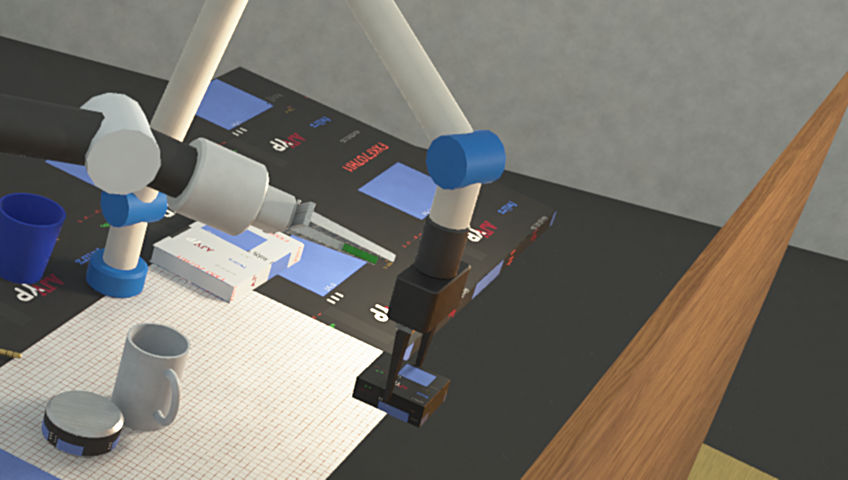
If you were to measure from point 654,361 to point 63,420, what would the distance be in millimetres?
643

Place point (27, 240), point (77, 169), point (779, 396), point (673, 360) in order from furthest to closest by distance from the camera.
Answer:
1. point (779, 396)
2. point (77, 169)
3. point (27, 240)
4. point (673, 360)

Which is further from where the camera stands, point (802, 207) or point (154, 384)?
point (802, 207)

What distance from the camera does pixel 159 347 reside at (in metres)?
2.066

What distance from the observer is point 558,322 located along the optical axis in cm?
462.1

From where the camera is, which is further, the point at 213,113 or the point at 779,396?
the point at 779,396

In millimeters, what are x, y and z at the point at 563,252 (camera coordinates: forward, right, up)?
(4995, 384, -34)

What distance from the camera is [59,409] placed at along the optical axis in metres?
1.966

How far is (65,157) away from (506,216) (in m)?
1.295

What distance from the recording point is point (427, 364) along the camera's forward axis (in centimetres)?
424.3

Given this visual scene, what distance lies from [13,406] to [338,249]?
47.1cm

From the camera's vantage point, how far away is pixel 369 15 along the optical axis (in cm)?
190.0

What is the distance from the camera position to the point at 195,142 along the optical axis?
1.687 meters

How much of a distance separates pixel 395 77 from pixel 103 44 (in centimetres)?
345.0

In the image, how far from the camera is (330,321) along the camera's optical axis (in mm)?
2377

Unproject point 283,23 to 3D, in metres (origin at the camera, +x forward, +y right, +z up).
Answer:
(5.173, -0.401, 0.617)

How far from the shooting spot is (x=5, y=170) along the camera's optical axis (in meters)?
4.484
